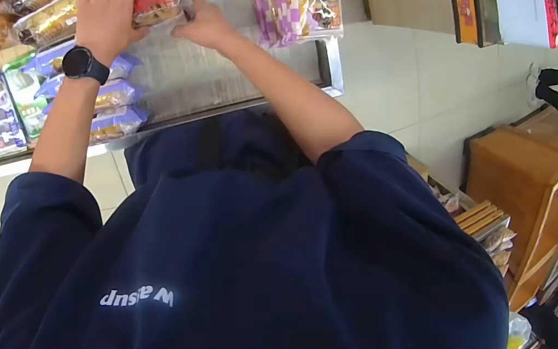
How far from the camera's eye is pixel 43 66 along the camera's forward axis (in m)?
0.441

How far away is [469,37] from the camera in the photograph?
0.854 meters

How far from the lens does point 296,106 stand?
43.0cm

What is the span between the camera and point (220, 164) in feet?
1.384

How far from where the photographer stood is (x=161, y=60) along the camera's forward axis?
23.32 inches

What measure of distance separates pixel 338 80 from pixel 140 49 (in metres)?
0.394

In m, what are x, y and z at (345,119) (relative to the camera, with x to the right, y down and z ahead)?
(0.085, -0.066, 0.415)

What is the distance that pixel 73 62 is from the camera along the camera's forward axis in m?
0.346

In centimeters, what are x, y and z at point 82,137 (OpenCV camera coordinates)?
(-24.4, -4.3, 36.9)

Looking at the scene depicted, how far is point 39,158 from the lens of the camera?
32.8 cm

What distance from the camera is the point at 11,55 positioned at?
48.5 centimetres

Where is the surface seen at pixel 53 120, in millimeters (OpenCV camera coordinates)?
(-271, -61, 339)

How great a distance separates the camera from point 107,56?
38.0 cm
